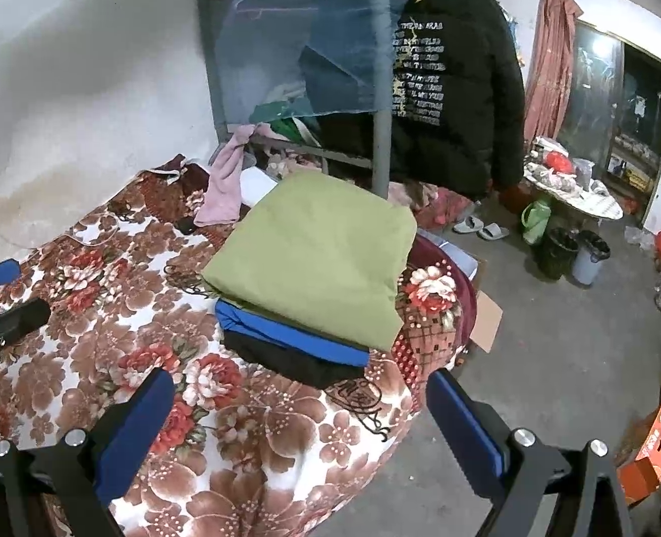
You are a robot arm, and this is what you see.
the surface at [422, 521] compared to the surface at [475, 332], nearer: The surface at [422, 521].
camera-to-surface at [437, 503] distance: 0.771 metres.
the surface at [479, 176] depth value: 0.712 metres.
